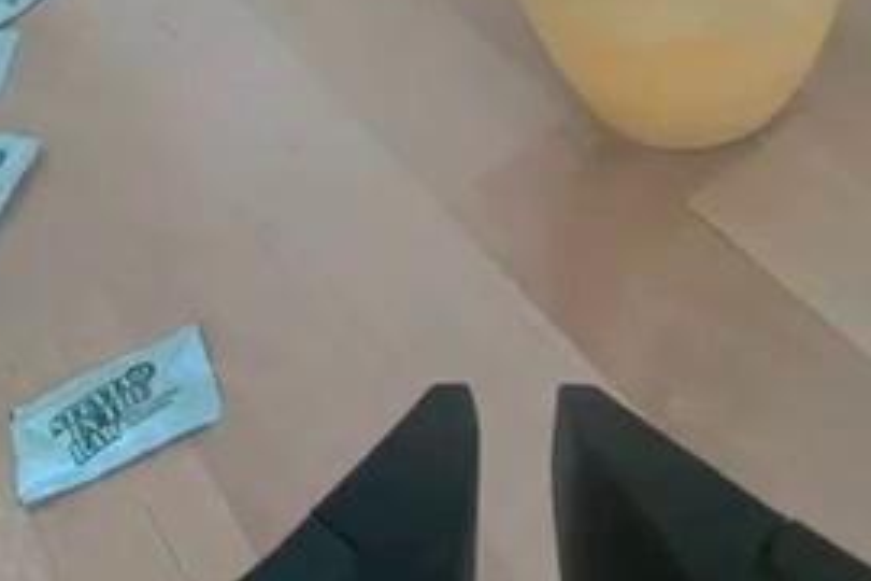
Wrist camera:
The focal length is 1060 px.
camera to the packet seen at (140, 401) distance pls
about 11.4 in
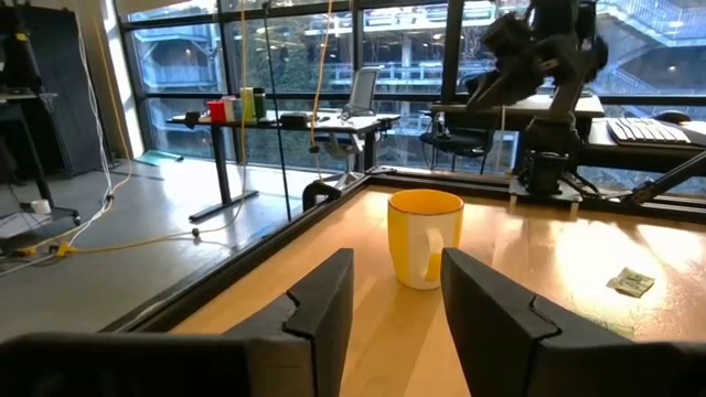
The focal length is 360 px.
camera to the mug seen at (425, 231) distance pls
about 14.9 in
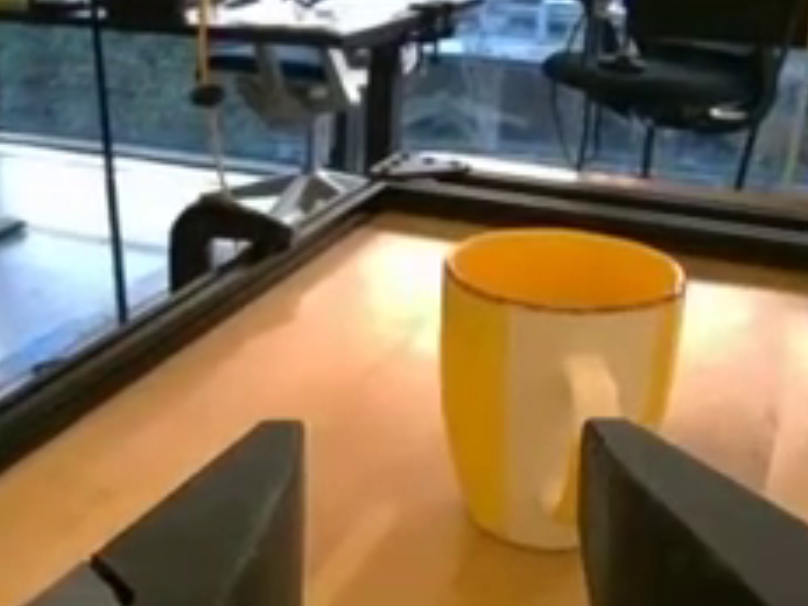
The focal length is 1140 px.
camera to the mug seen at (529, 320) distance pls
about 14.9 in
